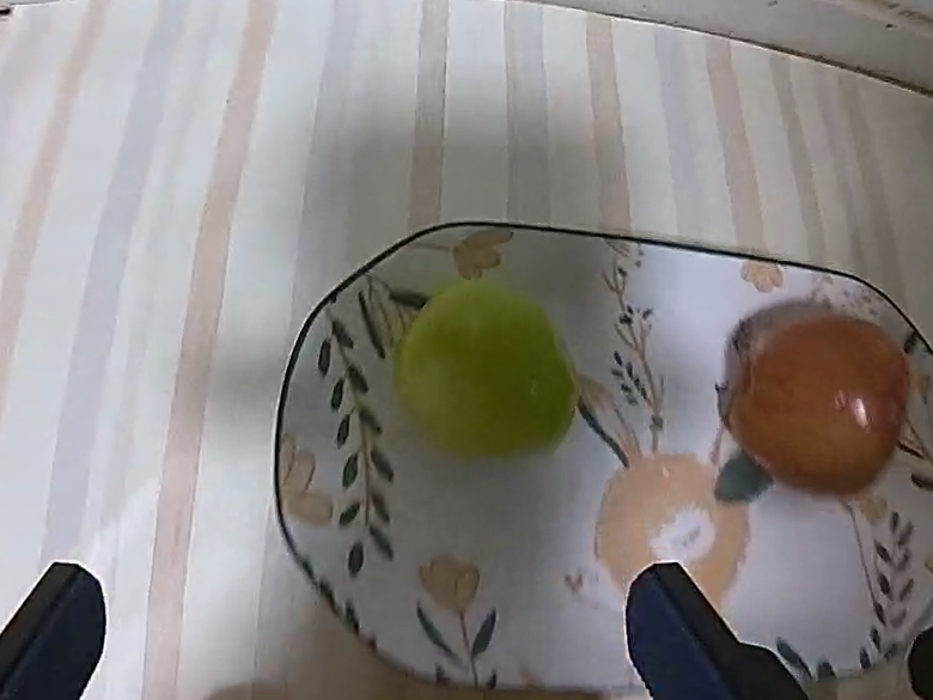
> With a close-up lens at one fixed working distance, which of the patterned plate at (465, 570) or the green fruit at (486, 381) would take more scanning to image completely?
The patterned plate.
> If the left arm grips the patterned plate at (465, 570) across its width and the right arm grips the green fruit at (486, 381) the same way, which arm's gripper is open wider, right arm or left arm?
Left arm.
